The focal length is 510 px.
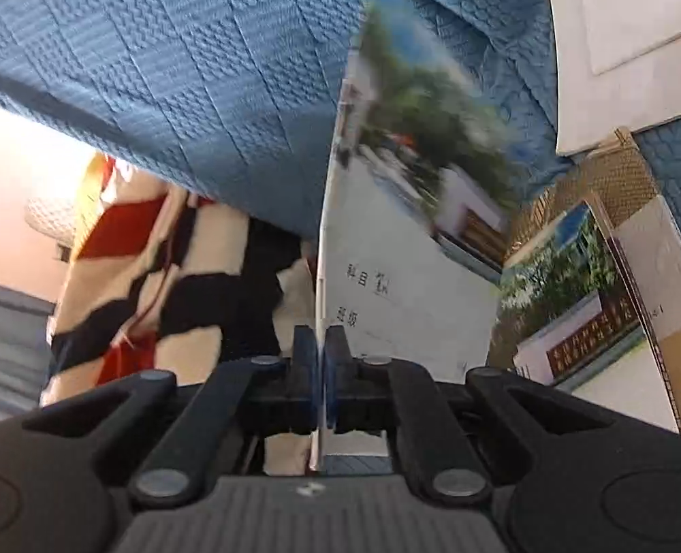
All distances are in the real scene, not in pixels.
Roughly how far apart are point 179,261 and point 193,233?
40 mm

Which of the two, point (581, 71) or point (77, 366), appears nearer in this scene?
point (581, 71)

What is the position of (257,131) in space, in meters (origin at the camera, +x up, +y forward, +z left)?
(0.140, 0.475, 0.080)

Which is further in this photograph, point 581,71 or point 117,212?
point 117,212

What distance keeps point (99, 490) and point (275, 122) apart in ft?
1.474

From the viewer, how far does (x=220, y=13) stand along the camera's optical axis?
0.373m

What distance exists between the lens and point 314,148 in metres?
0.489

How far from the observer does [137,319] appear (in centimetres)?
58.3

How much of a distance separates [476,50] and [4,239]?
9.315 ft

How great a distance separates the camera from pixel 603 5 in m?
0.292

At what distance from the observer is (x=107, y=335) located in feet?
2.104

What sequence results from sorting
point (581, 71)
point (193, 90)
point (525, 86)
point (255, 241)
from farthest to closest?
point (255, 241)
point (193, 90)
point (525, 86)
point (581, 71)

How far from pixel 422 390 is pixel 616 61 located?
0.302 m

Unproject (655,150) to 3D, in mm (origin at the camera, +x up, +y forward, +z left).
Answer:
(68, 248, -184)

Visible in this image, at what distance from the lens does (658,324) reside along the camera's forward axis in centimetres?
22.2

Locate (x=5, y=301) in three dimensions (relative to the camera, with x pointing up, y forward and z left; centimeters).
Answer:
(-22.4, 286.3, 222.3)

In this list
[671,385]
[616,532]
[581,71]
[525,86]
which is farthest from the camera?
[525,86]

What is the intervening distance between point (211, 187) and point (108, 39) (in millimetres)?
196

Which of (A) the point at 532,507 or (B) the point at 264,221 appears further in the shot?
(B) the point at 264,221

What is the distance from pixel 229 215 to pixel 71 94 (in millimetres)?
245

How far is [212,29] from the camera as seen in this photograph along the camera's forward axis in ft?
1.264

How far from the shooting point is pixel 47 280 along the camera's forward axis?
107.05 inches

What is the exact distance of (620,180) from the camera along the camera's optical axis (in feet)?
0.874
